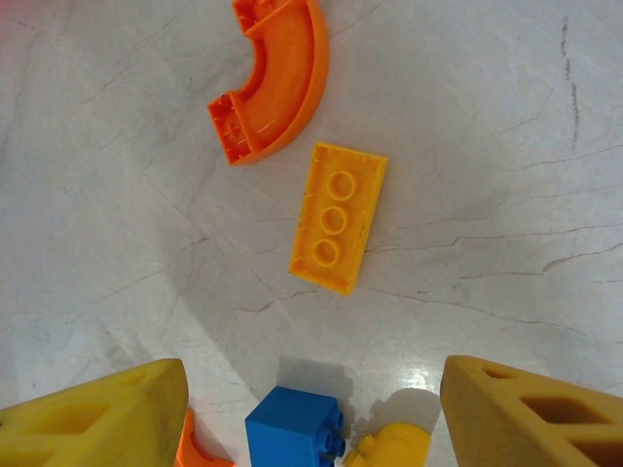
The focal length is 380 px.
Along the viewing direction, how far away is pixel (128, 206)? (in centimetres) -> 24.8 centimetres.
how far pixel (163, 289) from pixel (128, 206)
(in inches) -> 2.3 inches.
